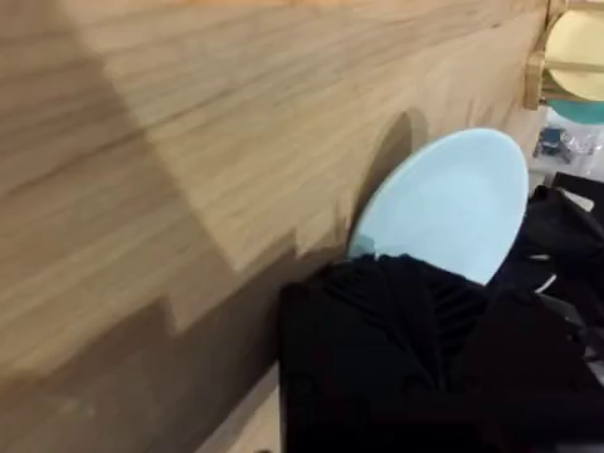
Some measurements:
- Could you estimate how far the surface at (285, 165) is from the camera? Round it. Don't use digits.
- fourteen centimetres
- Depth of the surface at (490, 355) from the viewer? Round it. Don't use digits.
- twelve centimetres
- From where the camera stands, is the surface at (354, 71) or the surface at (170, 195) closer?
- the surface at (170, 195)
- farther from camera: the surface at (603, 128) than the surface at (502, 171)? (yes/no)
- yes
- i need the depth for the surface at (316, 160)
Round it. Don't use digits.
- fifteen centimetres
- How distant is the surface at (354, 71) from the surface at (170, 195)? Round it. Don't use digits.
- nine centimetres
